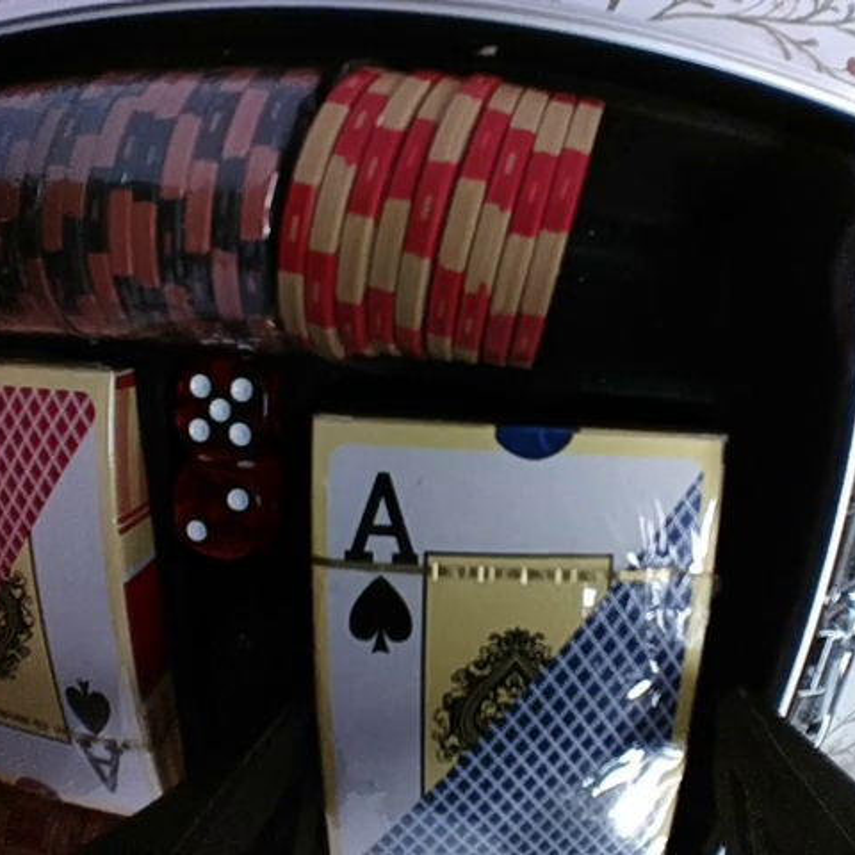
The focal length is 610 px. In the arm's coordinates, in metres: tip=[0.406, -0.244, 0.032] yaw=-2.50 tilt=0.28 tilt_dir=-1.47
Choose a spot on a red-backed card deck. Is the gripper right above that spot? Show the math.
Red-backed card deck: pixel (31, 570)
Spot straight below the gripper: (517, 727)
Offset right in the image ≈ -0.083 m
Offset up in the image ≈ 0.029 m
Image right, in the arm's axes = (cos(yaw), sin(yaw)) = (cos(-2.50), sin(-2.50)) = (-0.801, -0.598)
Image up, in the arm's axes = (-sin(yaw), cos(yaw)) = (0.598, -0.801)
Move = offset right × image right + offset up × image up = -0.083 × (-0.801, -0.598) + 0.029 × (0.598, -0.801) = (0.084, 0.026) m
Goal = tip + move = (0.406, -0.244) + (0.084, 0.026) = (0.490, -0.218) m
Length of the move = √(0.084² + 0.026²) = 0.088 m
Lined up (within 0.02 m)? 0.088 ≥ 0.02, so no
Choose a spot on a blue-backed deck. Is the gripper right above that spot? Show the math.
Blue-backed deck: pixel (521, 606)
Spot straight below the gripper: (517, 727)
Offset right in the image ≈ 0.001 m
Offset up in the image ≈ 0.023 m
Image right, in the arm's axes = (cos(yaw), sin(yaw)) = (cos(-2.50), sin(-2.50)) = (-0.801, -0.598)
Image up, in the arm's axes = (-sin(yaw), cos(yaw)) = (0.598, -0.801)
Move = offset right × image right + offset up × image up = 0.001 × (-0.801, -0.598) + 0.023 × (0.598, -0.801) = (0.013, -0.019) m
Goal = tip + move = (0.406, -0.244) + (0.013, -0.019) = (0.419, -0.263) m
Length of the move = √(0.013² + (-0.019)²) = 0.023 m
Lined up (within 0.02 m)? 0.023 ≥ 0.02, so no
